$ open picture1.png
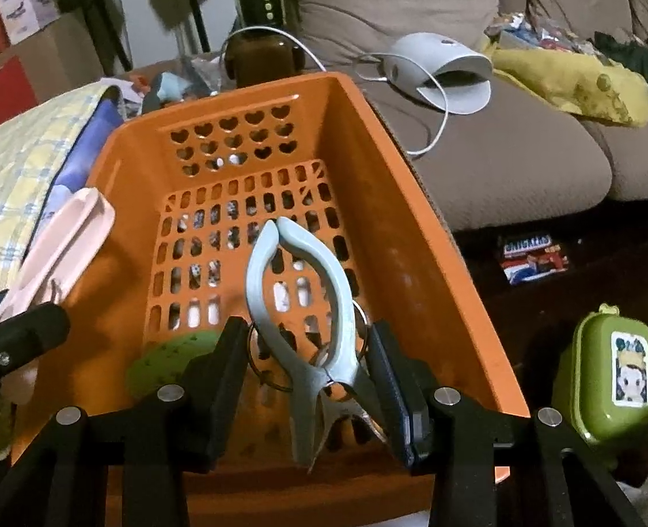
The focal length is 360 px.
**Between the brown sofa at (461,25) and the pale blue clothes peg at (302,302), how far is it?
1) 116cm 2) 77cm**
2

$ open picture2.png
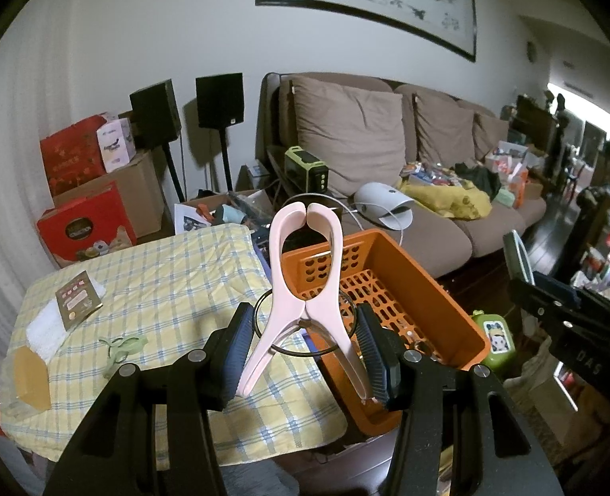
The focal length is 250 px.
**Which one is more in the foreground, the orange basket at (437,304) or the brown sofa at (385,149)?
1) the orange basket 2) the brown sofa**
1

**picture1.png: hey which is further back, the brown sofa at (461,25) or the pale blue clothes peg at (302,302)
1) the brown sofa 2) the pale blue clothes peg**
1

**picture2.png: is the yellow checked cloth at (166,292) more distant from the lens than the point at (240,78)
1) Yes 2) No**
2

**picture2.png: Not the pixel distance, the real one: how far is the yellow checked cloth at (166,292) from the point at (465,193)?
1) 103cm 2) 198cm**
1

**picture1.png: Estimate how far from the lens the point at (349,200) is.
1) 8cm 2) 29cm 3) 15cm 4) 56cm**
2

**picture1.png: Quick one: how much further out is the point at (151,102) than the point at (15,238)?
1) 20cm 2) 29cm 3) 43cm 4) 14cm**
3

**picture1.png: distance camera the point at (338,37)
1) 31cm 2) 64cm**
2

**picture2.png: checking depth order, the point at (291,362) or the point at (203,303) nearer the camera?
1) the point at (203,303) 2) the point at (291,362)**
2

